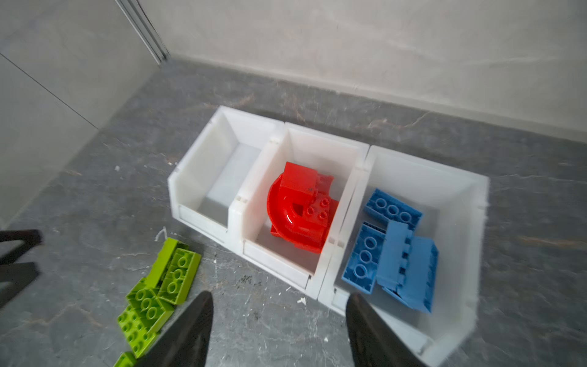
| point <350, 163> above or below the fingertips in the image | above |
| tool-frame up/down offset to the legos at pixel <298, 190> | 2.2 cm down |
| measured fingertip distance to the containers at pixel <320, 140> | 21.9 cm |
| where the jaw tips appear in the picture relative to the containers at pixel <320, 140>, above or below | below |
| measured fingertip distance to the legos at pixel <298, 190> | 14.0 cm |
